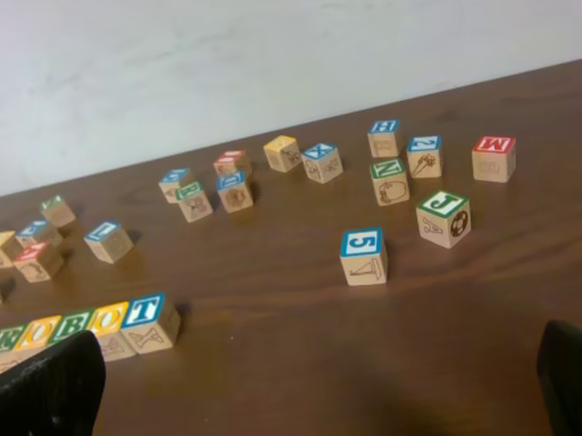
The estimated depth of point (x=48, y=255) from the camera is 0.466 metres.
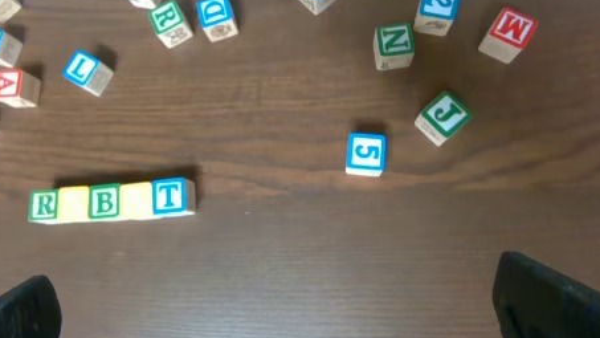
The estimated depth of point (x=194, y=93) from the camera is 0.416 metres.
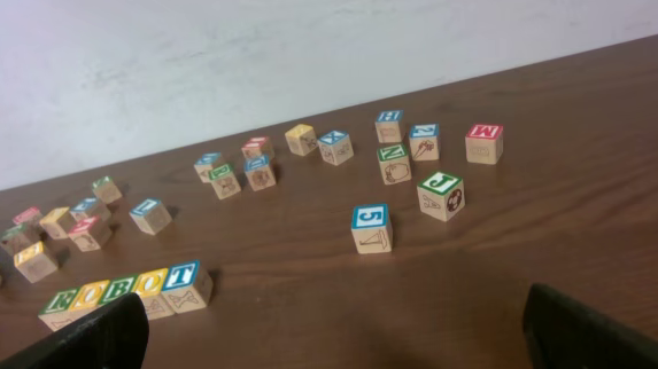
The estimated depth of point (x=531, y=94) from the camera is 0.491 metres.
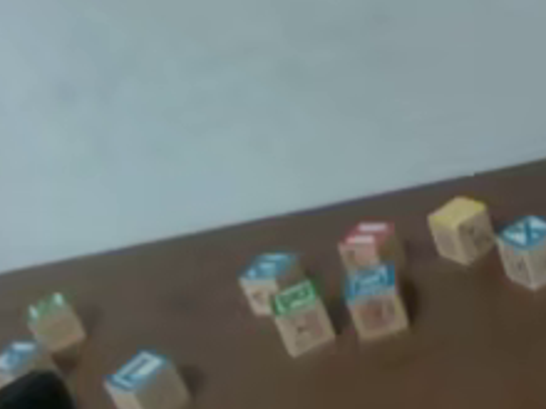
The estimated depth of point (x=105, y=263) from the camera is 0.744 metres.
